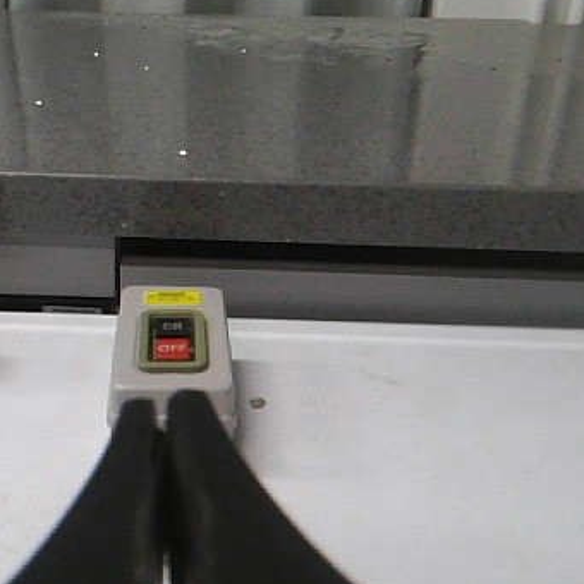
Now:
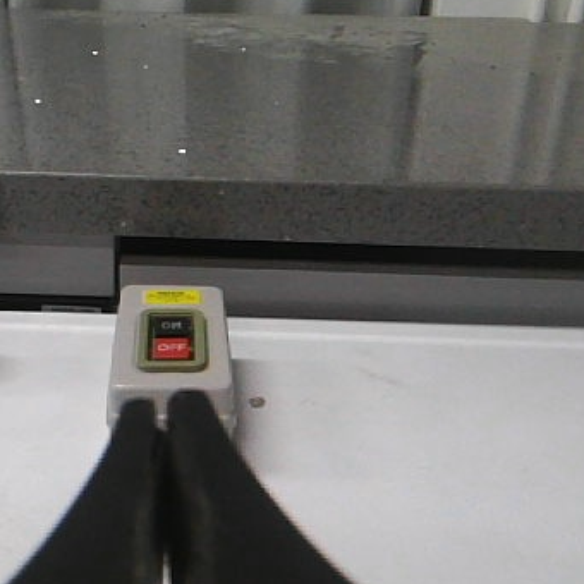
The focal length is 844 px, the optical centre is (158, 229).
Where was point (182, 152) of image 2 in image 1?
[183, 153]
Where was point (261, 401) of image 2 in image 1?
[262, 401]
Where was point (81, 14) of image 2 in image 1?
[82, 16]
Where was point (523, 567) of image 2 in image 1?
[523, 567]
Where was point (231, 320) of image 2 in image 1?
[231, 321]
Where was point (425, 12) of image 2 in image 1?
[425, 14]
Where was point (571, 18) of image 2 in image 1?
[571, 19]
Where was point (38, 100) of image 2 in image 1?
[39, 101]
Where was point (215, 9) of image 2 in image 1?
[215, 11]
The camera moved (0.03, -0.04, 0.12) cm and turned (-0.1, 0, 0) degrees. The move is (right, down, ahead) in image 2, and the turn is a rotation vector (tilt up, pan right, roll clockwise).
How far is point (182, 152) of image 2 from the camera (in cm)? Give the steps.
In image 1: (183, 153)
Lens distortion: small
Corrected for the turn = (183, 153) rotated by (0.1, 0, 0) degrees = (183, 152)
Disparity in x = 183 - 182 = 1 px, too small to triangulate
Depth by eye ≈ 54.5 cm
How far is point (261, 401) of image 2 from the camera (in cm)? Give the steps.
In image 1: (262, 401)
Lens distortion: small
Corrected for the turn = (262, 401) rotated by (0.1, 0, 0) degrees = (262, 399)
Disparity in y = 399 - 401 = -2 px, too small to triangulate
Depth by eye ≈ 45.5 cm
